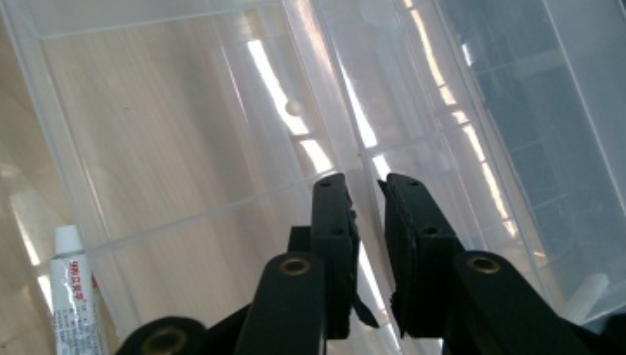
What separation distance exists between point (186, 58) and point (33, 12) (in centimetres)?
9.6

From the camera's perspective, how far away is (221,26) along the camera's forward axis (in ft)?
0.939

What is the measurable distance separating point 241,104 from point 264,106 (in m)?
0.016

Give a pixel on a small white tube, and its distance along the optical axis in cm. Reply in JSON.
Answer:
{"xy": [73, 309], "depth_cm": 21.6}

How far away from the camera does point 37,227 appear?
0.237m

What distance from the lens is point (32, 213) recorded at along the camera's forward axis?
23.7 cm

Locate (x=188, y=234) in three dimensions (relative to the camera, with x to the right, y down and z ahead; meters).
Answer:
(-0.084, 0.039, 0.259)

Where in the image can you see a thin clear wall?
[347, 153]

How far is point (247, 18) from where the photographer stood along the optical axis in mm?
293

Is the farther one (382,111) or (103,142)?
(382,111)

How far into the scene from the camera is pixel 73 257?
21.9cm

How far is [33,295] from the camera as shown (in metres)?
0.231

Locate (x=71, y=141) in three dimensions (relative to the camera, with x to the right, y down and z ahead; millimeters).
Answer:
(-154, -23, 250)

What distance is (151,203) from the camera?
10.07 inches

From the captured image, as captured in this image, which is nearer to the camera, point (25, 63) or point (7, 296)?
point (7, 296)

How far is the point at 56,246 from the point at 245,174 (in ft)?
0.390

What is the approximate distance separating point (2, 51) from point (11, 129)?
5.1 centimetres

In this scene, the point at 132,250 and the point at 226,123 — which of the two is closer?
the point at 132,250

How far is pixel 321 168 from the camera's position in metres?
0.289
